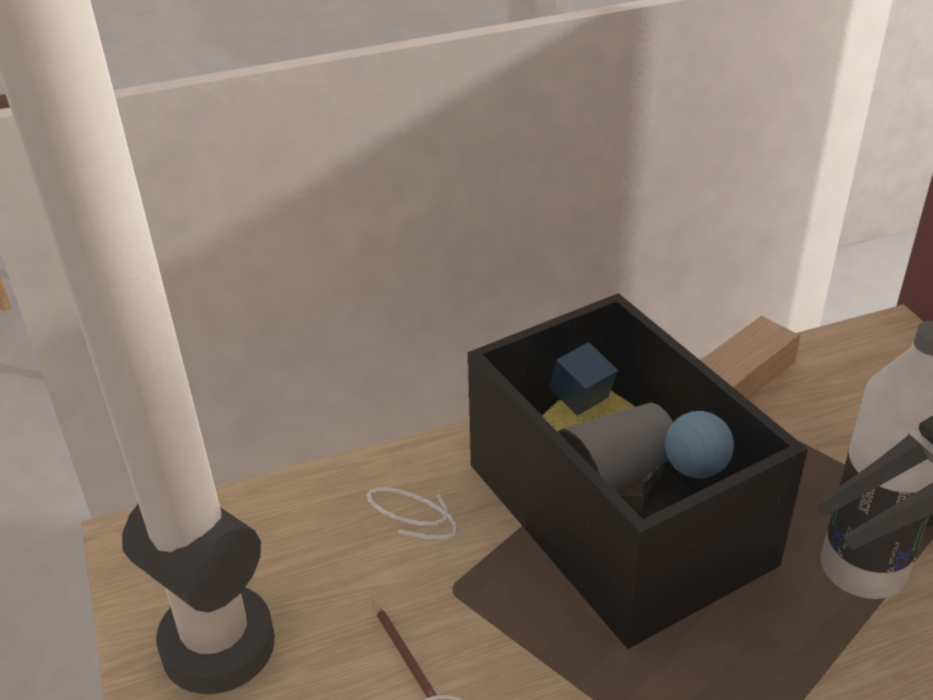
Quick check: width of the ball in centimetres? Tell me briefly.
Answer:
About 6.4 cm across.
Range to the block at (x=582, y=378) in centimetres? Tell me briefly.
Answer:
Looks like 118.8 cm.
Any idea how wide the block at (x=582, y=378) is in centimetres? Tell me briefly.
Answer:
I'd put it at 6.6 cm.
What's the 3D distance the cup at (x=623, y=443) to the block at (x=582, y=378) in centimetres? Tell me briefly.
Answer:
Approximately 10.7 cm.
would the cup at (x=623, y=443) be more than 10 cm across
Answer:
no
